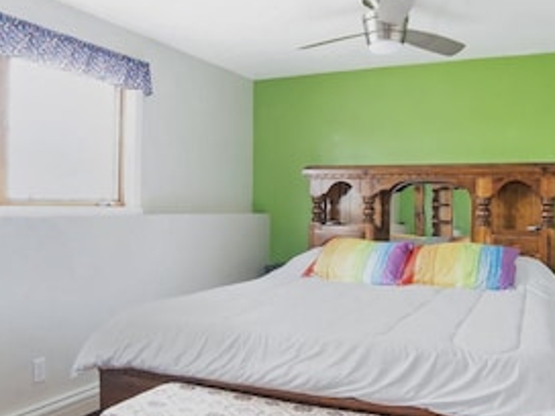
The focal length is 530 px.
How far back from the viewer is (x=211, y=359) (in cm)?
218

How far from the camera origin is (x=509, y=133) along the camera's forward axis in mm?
3851

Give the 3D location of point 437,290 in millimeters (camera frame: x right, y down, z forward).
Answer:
(925, 472, 2972)

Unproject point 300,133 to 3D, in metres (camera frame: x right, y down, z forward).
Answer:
(0.22, -0.65, 4.63)

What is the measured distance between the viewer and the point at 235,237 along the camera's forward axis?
4288mm

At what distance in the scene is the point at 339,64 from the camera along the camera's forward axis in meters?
4.26

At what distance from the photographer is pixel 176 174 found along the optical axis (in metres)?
3.91

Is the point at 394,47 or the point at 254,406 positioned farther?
the point at 394,47

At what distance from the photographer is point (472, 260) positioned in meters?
3.20

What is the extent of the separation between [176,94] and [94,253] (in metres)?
1.37

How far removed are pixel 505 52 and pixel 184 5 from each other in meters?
2.28

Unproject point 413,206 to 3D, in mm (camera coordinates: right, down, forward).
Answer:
(1082, -8, 4112)

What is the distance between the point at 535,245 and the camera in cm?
361

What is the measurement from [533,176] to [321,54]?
1772 mm

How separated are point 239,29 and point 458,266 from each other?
2040 mm

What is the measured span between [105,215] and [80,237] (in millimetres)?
238

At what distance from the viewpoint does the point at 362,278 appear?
10.9 ft

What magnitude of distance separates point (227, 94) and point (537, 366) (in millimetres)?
3420

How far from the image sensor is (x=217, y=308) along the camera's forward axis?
2.51 m

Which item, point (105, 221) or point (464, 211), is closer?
point (105, 221)

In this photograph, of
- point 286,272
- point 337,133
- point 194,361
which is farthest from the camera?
point 337,133

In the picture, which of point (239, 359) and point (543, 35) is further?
point (543, 35)

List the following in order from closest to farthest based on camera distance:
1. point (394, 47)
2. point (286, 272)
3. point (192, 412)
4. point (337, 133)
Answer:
point (192, 412) → point (394, 47) → point (286, 272) → point (337, 133)
